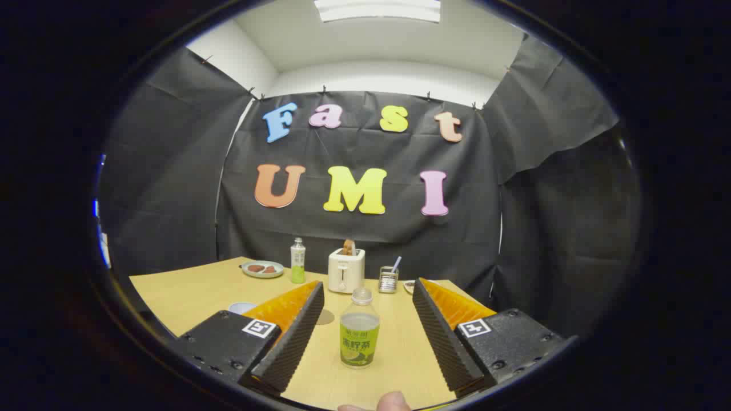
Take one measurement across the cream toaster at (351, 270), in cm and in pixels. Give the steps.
Real size ≈ 12.8 cm
Endpoints: (328, 270), (364, 271)
Size in pixels = sqrt((364 - 328)^2 + (271 - 270)^2) = 36 px
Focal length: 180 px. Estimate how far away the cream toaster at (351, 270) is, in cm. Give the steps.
Depth = focal length * real size / size in pixels = 180 * 12.8 / 36 = 64.0 cm
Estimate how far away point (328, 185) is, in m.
0.959
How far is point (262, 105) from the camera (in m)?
1.060
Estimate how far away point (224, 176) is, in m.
0.927
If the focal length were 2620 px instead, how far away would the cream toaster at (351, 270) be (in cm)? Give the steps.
Depth = focal length * real size / size in pixels = 2620 * 12.8 / 36 = 931.6 cm
